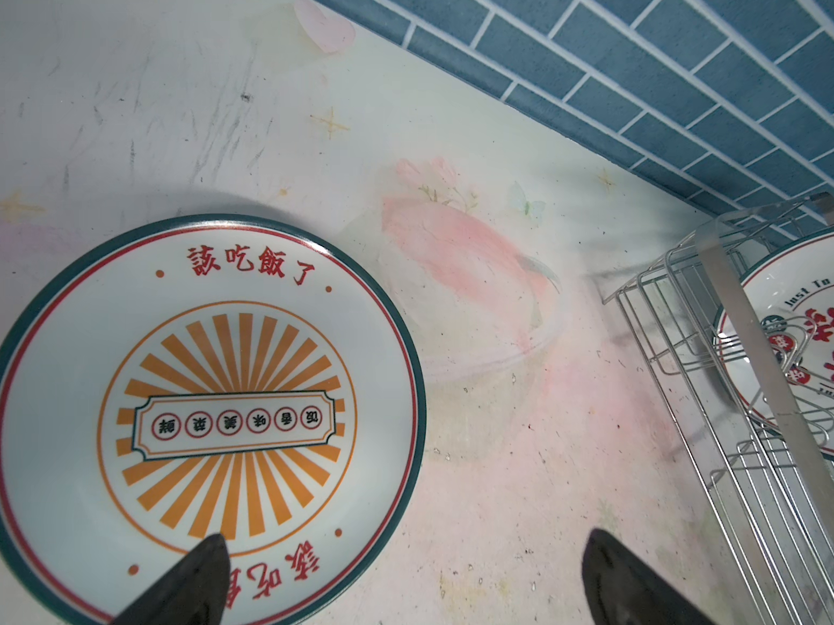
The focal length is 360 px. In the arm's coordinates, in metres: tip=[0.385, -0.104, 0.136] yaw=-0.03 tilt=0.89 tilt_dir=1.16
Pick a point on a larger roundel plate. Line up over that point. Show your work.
Larger roundel plate: pixel (204, 394)
Where the gripper would land: (316, 516)
Error right in the image ≈ -0.057 m
Error up in the image ≈ 0.051 m
Image right, in the arm's axes = (cos(yaw), sin(yaw)) = (cos(-0.03), sin(-0.03)) = (1.000, -0.030)
Image up, in the arm's axes = (-sin(yaw), cos(yaw)) = (0.030, 1.000)
Move = error right * image right + error up * image up = -0.057 * (1.000, -0.030) + 0.051 * (0.030, 1.000) = (-0.055, 0.053) m
New position = tip + move = (0.385, -0.104) + (-0.055, 0.053) = (0.330, -0.051) m
Length of the move = sqrt((-0.055)^2 + 0.053^2) = 0.076 m
Lined up to begin with (within 0.02 m)? 0.076 >= 0.02, so no
